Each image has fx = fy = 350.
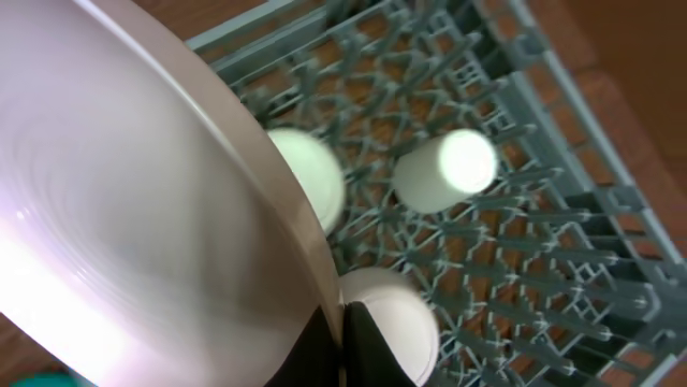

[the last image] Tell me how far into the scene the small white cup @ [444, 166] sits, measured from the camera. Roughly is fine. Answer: Around 12 inches.
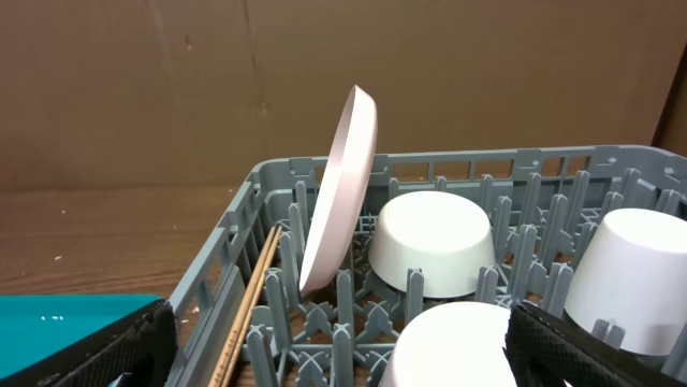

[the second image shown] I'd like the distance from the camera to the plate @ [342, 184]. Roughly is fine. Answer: Close to 9 inches.
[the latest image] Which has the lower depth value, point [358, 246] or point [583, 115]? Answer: Point [358, 246] is closer.
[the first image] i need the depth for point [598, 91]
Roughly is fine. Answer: Depth: 19 inches.
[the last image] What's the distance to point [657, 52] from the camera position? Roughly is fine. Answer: It's about 21 inches away.
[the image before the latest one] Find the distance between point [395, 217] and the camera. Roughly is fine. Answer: Close to 15 inches.
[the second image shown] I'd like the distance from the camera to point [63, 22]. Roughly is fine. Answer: About 21 inches from the camera.
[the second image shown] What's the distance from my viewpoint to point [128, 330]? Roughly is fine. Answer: I'd estimate 3 inches.
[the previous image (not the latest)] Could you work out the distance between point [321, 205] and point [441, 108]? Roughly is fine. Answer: My estimate is 8 inches.
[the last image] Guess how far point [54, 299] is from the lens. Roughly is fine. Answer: I'd say 14 inches.
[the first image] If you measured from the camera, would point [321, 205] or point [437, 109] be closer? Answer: Point [321, 205].
